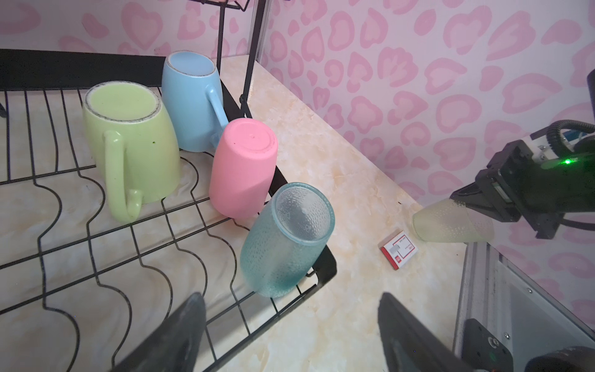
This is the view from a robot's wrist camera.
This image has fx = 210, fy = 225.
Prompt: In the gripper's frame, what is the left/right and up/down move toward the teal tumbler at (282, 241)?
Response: Left by 0.6 cm / down by 2.4 cm

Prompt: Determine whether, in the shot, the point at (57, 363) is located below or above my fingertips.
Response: Below

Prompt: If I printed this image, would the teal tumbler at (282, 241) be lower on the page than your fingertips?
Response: No

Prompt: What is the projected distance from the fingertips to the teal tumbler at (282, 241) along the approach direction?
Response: 6.8 cm

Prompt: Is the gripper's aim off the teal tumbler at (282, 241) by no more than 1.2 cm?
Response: No

